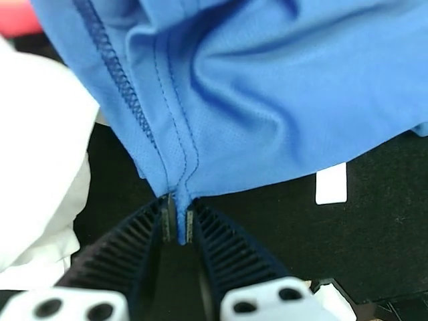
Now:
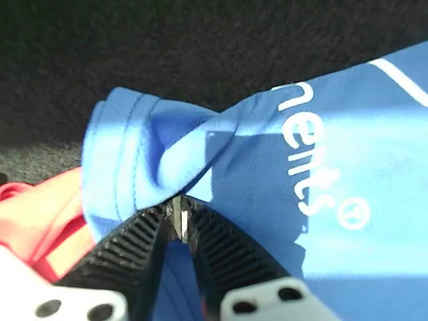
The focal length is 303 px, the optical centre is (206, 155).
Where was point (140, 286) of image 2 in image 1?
on the gripper
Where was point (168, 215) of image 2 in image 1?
moved
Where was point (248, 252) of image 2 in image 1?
on the gripper
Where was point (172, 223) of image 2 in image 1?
moved
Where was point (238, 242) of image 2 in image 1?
on the gripper
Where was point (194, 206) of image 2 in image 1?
moved
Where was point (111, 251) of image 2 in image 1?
on the gripper
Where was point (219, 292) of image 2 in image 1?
on the gripper
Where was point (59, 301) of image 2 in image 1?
on the gripper
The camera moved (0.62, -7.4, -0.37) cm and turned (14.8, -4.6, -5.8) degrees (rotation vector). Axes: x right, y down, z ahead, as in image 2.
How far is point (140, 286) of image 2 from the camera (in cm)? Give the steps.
In image 1: it moves with the camera, so can't triangulate
Depth by eye ~ 8.0 cm
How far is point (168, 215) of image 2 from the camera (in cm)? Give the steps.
In image 1: it moved, so can't triangulate
Depth by eye ~ 12.1 cm
